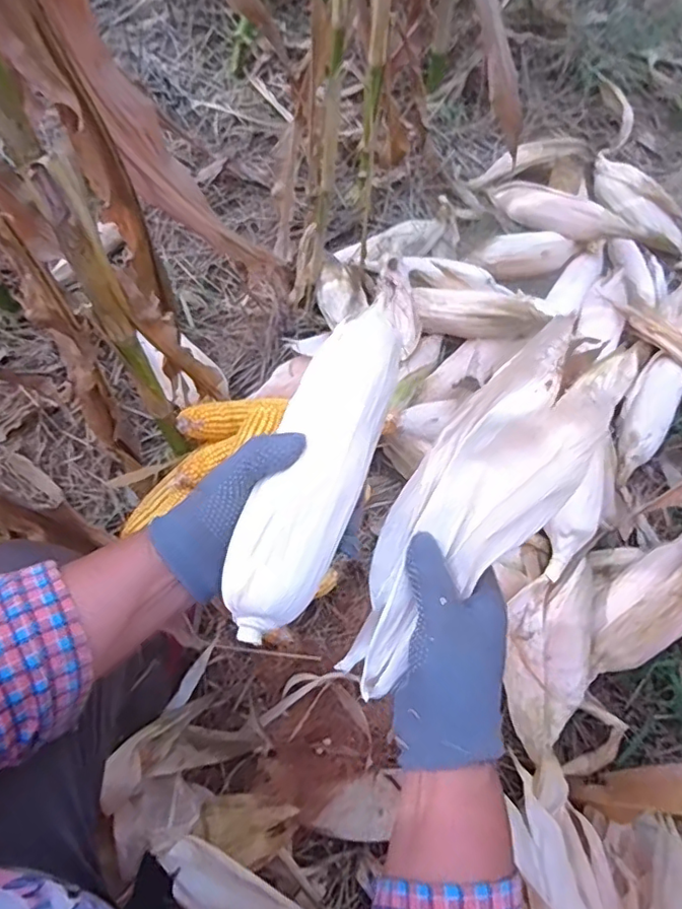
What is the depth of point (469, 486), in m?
0.326
